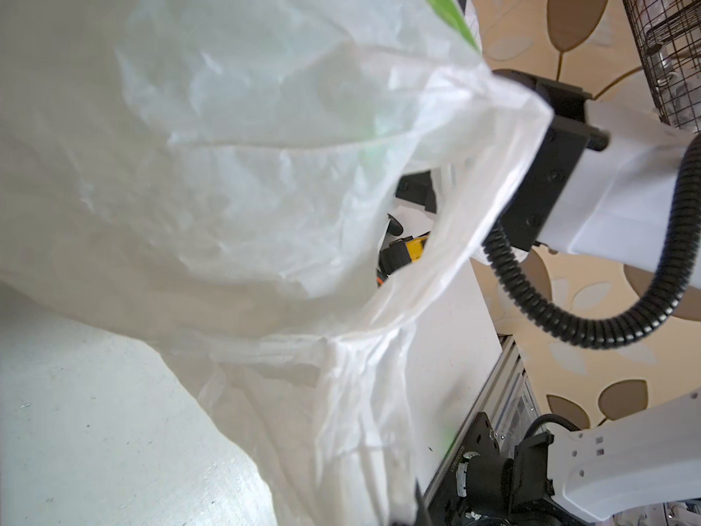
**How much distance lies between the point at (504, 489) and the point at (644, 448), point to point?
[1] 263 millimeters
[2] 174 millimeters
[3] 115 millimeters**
2

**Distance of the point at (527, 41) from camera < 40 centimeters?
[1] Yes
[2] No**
2

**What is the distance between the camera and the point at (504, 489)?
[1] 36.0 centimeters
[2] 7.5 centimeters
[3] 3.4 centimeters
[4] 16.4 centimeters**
1

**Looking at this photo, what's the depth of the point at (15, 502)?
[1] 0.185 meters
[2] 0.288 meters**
1

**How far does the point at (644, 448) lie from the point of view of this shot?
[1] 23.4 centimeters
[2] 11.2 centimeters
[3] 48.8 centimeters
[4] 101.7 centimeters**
1

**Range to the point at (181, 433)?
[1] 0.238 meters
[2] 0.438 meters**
1

